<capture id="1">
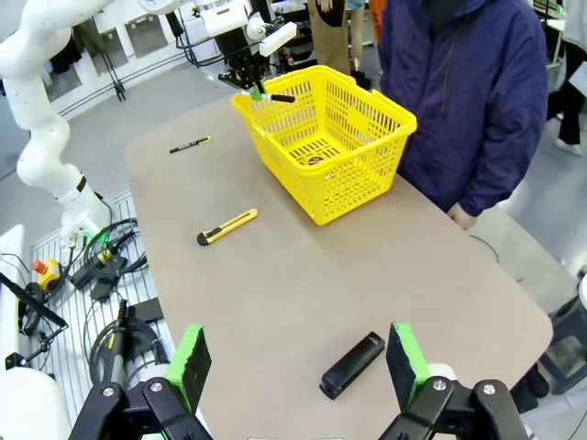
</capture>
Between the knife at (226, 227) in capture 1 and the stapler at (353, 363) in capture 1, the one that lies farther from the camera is the knife.
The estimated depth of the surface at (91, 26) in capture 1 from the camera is 287.1 cm.
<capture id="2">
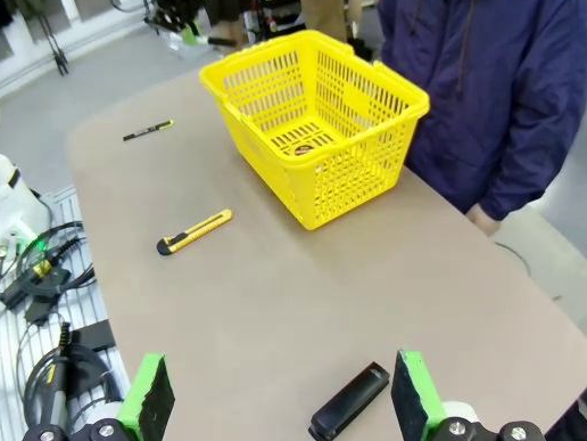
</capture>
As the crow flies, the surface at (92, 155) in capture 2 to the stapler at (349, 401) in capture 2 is 81.1 cm.
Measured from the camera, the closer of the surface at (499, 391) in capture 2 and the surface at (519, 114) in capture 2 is the surface at (499, 391) in capture 2.
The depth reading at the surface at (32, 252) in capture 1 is 97.8 cm.
